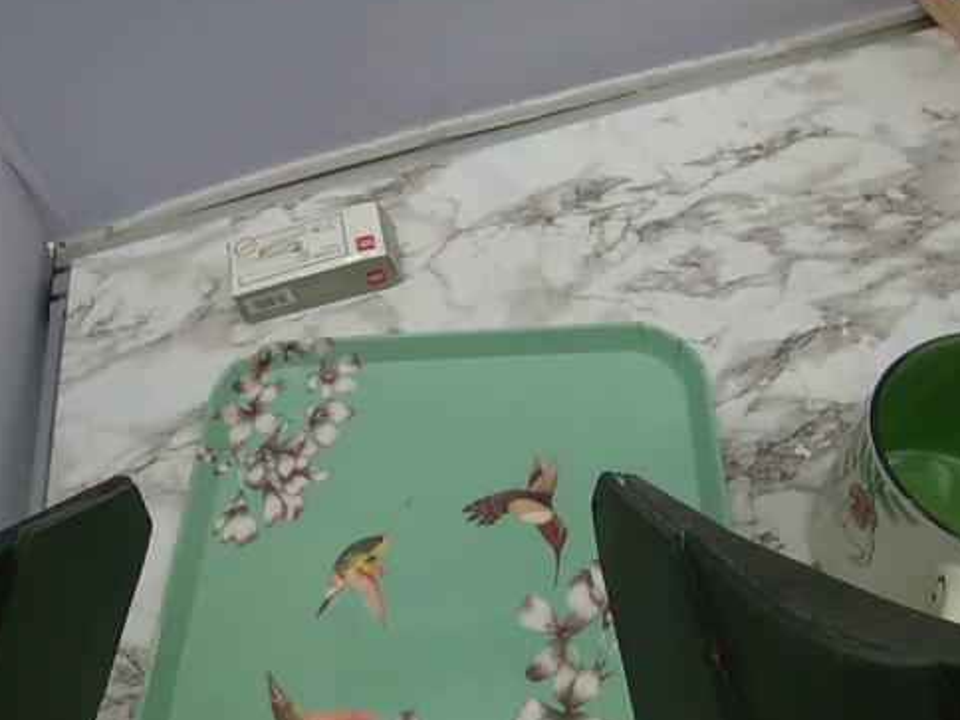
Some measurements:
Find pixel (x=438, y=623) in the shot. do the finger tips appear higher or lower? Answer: The finger tips are higher in the shot.
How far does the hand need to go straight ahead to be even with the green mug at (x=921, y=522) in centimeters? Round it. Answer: Something like 7 centimetres.
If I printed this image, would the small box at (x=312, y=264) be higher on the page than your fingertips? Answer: Yes.
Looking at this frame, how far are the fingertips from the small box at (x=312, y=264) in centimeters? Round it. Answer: Estimated at 40 centimetres.
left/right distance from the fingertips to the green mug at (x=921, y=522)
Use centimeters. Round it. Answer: It comes to 20 centimetres right.
